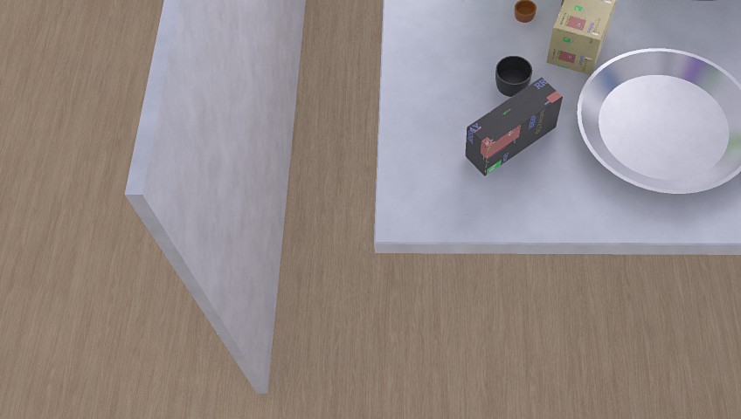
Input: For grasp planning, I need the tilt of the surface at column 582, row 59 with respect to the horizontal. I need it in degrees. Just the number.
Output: 90
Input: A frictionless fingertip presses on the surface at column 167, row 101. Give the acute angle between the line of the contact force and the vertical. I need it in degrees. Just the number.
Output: 90
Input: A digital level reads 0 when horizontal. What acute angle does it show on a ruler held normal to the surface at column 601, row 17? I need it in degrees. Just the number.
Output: 90
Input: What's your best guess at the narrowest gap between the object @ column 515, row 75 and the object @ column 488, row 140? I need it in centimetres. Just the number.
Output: 2.6
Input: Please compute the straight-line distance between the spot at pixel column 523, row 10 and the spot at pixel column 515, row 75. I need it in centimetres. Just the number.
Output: 11.8
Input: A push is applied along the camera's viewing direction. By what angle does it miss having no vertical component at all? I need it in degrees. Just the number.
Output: 61
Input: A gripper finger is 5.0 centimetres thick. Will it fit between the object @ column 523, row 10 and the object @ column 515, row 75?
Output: Yes.
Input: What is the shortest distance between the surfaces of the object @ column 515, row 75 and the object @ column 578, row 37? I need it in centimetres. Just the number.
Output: 3.6
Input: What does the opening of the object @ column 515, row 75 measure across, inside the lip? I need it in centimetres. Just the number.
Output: 4.4
